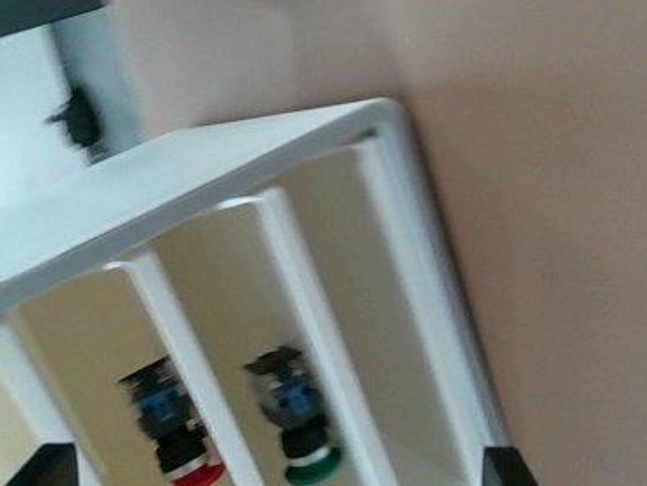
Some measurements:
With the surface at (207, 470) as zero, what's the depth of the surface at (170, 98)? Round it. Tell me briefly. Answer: 27cm more distance.
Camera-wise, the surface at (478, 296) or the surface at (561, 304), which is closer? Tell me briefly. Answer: The closer one is the surface at (561, 304).
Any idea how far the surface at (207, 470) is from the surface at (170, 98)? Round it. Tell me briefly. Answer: It comes to 40cm.
